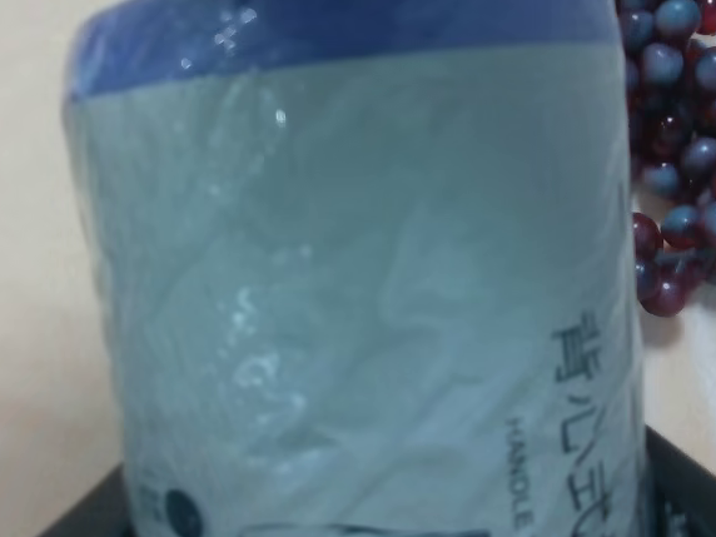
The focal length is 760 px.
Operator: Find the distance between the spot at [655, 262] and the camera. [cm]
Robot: 29.7
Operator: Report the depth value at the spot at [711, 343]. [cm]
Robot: 32.2
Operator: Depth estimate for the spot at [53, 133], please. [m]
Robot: 0.356
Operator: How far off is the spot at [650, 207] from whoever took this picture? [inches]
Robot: 12.4
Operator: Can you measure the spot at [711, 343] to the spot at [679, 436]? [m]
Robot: 0.044
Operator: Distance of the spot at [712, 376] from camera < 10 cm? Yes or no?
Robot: no
